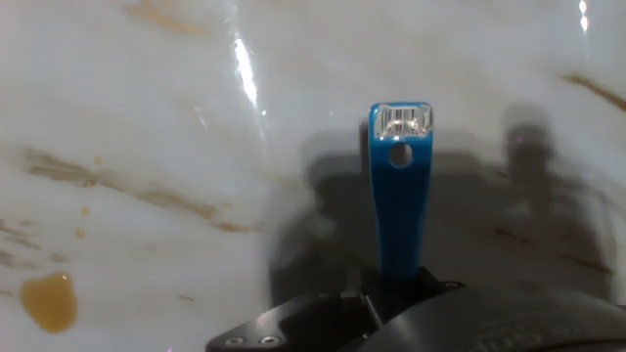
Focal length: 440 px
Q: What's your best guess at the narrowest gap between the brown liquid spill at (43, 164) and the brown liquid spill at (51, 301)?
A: 4.8 cm
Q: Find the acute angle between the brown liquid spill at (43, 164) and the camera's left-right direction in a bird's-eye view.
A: 18 degrees
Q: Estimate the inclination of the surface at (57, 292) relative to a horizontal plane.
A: 1 degree
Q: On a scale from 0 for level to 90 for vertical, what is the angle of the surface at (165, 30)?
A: 0 degrees
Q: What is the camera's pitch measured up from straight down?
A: 8 degrees
